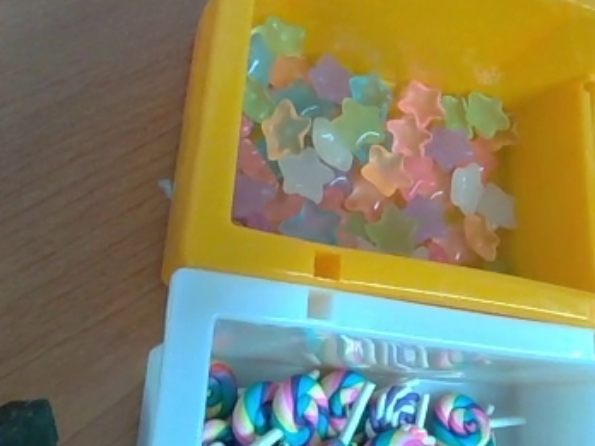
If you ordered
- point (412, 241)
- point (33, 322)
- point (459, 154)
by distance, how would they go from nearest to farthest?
point (33, 322) → point (412, 241) → point (459, 154)

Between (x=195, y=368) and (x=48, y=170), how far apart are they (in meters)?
0.108

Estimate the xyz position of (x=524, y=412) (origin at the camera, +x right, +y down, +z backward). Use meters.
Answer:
(0.087, 0.073, -0.255)

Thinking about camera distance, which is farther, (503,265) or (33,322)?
(503,265)

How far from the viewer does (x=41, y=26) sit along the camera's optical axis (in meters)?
0.233

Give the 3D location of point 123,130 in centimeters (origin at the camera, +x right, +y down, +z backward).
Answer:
(-6.0, -3.2, -23.5)

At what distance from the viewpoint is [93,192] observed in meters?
0.225

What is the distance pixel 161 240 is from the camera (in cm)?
23.0

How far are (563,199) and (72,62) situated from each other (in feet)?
0.614

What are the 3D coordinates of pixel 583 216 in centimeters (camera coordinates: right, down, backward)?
(10.7, -0.2, -24.4)

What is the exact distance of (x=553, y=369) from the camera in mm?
205

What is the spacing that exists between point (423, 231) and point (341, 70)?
0.071m

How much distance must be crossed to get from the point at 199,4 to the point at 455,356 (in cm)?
16.4

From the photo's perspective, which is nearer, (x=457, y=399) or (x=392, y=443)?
(x=392, y=443)

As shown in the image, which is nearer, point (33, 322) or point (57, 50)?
point (33, 322)

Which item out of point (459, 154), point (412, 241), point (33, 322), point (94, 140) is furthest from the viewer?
point (459, 154)

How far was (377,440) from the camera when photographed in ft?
0.723

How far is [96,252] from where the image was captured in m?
0.221

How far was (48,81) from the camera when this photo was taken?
229 millimetres

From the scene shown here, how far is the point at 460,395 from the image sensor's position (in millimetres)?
246

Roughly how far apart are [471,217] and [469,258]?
1.7 centimetres

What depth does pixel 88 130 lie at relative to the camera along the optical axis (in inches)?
9.05

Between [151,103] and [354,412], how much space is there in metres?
0.128
